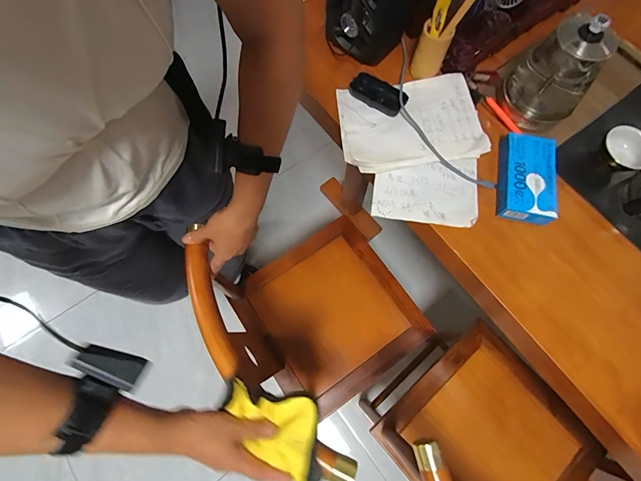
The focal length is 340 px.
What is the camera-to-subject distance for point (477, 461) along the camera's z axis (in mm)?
742

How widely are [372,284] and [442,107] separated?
449 millimetres

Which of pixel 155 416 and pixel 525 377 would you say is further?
pixel 525 377

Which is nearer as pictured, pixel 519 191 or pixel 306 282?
pixel 519 191

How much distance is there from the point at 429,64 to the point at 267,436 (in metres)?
0.67

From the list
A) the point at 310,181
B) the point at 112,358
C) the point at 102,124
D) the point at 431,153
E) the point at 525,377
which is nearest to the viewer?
the point at 102,124

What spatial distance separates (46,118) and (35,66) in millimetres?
40

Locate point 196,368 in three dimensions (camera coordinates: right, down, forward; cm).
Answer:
(-43.9, 45.4, 118.8)

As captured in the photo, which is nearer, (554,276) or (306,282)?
(554,276)

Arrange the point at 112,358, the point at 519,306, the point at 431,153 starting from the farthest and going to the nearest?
the point at 431,153, the point at 519,306, the point at 112,358

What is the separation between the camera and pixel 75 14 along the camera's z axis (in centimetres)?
22.2

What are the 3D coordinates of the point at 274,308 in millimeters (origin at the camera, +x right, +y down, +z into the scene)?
(-118, 174, 858)

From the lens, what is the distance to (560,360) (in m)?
0.54

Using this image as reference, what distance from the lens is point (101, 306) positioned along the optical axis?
114.7 cm

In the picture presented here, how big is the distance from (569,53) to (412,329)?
0.62 meters

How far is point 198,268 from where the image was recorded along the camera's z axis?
1.709ft

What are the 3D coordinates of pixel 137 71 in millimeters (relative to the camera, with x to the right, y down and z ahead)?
(-155, -142, 283)

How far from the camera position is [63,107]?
0.830 feet

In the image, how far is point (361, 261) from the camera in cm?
88.9

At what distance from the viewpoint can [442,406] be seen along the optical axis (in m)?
0.79

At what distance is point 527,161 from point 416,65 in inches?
11.08

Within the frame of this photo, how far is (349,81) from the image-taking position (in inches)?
26.68

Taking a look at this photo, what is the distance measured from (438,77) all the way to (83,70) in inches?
24.29
